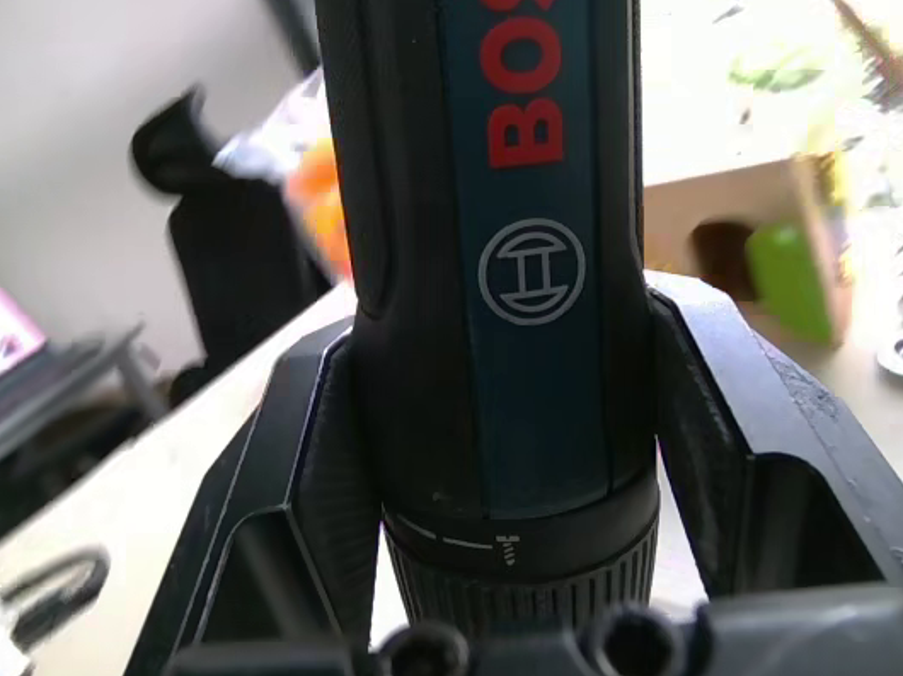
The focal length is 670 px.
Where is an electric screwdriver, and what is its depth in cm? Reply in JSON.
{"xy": [477, 5], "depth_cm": 6.1}
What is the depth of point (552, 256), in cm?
6.8
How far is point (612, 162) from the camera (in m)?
0.067
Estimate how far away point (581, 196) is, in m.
0.067
